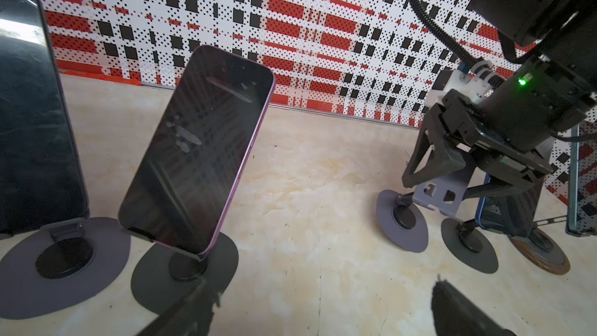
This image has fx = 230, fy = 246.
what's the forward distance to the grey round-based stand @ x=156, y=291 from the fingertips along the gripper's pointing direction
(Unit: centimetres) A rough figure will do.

7

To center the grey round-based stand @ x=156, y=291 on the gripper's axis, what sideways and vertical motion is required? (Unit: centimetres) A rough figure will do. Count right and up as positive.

-14, -9

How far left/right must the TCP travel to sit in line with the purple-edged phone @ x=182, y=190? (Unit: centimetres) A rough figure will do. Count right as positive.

-10

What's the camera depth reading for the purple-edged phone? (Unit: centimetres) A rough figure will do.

17

